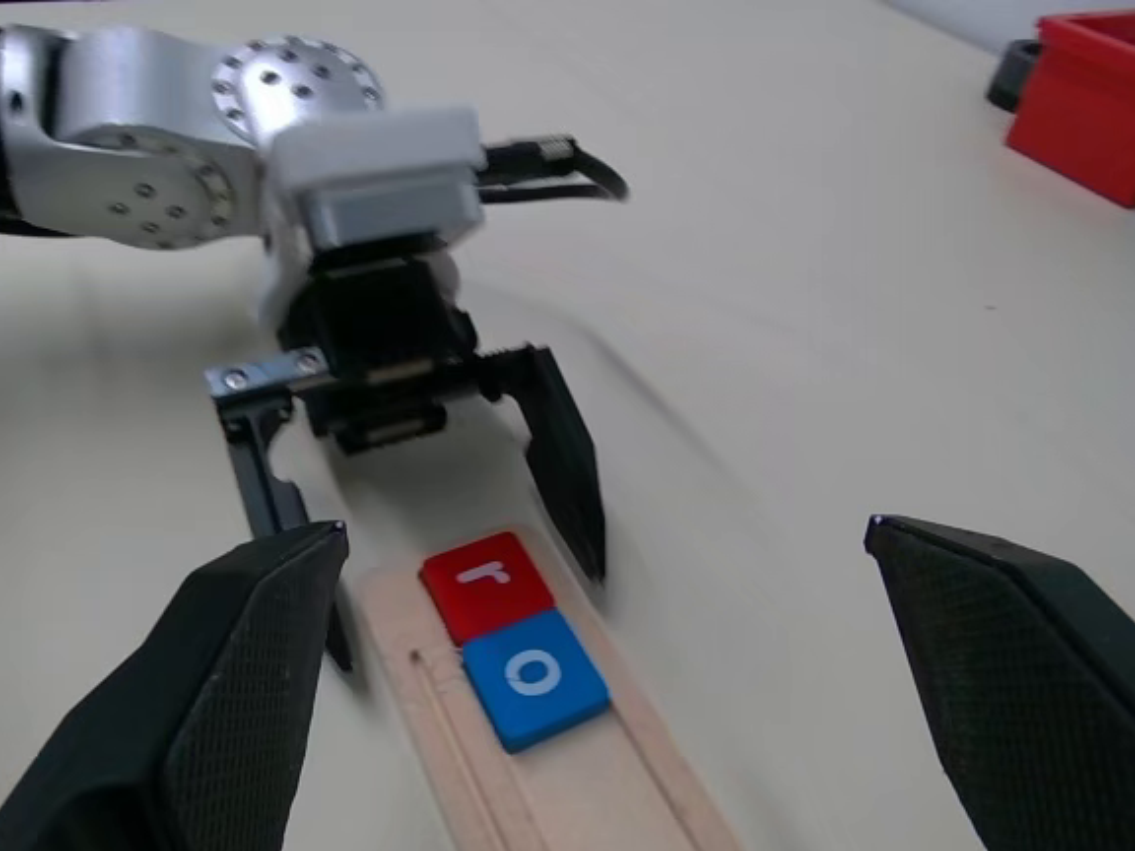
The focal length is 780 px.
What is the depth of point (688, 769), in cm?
19.4
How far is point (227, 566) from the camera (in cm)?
8.0
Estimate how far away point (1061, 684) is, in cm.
6.7
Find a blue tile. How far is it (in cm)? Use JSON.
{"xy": [531, 670], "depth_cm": 20.3}
